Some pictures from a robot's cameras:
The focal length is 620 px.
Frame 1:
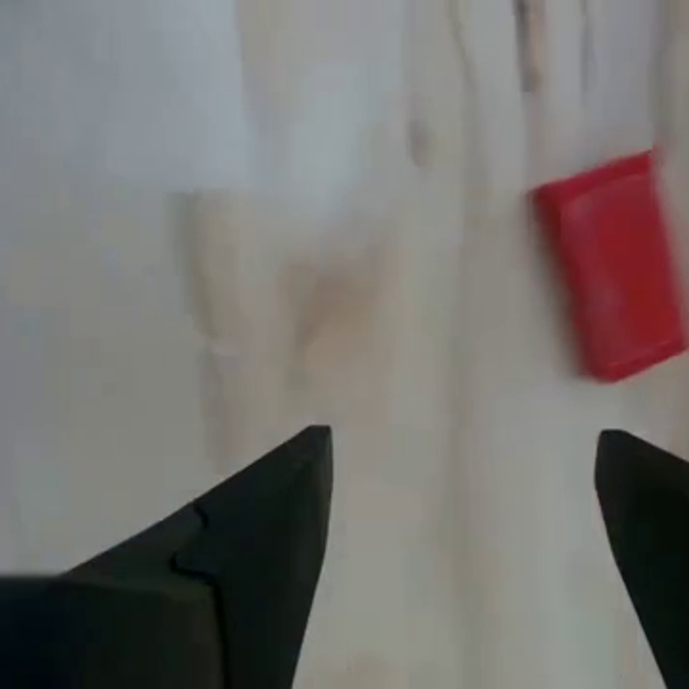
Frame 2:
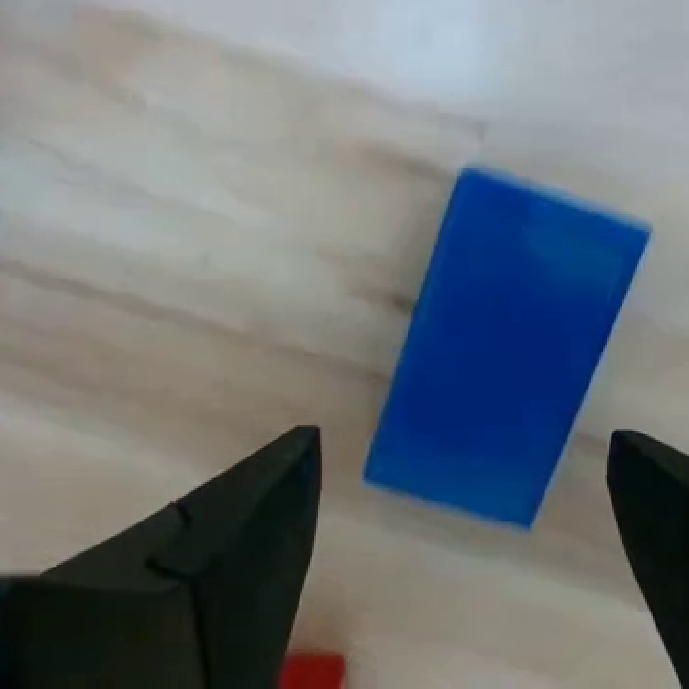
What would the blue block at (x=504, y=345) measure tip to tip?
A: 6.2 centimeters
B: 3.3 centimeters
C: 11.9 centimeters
A
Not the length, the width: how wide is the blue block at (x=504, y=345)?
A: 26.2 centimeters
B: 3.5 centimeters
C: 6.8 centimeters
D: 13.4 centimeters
B
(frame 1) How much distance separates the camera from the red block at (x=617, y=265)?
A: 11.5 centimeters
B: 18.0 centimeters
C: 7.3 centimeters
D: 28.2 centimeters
B
